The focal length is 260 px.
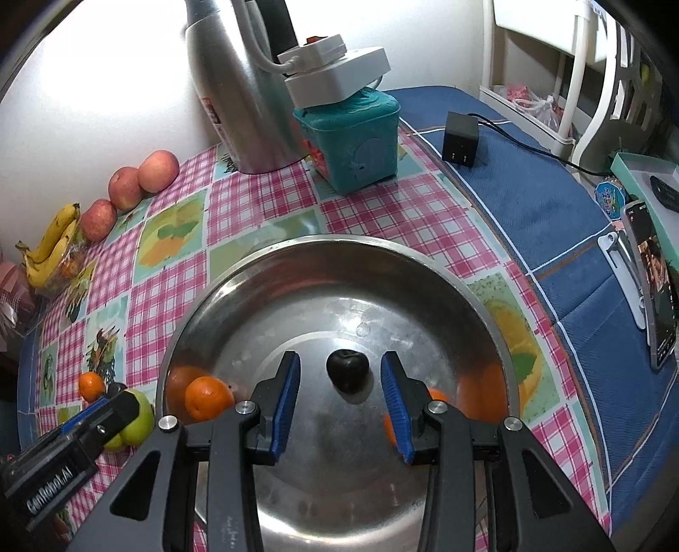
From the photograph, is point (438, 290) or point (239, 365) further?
point (239, 365)

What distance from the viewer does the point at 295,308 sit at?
18.9cm

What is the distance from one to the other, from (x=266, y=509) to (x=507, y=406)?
0.540 feet

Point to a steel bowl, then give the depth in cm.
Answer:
(425,272), 15.4 cm

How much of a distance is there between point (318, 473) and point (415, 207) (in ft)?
0.73

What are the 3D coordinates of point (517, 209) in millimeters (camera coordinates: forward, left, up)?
(198, -172, 80)

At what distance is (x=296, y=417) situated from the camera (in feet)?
0.51

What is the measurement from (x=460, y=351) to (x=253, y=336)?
0.14m

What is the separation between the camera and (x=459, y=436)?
0.06m

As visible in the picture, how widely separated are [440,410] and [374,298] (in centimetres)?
11.1

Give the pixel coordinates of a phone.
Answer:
[654, 289]

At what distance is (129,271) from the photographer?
25.1 cm

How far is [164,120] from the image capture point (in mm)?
280

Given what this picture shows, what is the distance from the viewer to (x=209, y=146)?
1.159 feet

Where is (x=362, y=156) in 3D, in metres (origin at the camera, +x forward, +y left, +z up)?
(0.200, -0.020, 0.115)

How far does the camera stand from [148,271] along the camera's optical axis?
0.797ft

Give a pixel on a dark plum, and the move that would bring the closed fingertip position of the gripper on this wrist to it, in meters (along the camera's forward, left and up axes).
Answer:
(347, 375), offset (0.015, -0.004, -0.011)

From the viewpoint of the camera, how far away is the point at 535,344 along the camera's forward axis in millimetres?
145

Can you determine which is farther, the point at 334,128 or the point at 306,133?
the point at 306,133

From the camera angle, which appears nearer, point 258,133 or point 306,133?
point 306,133
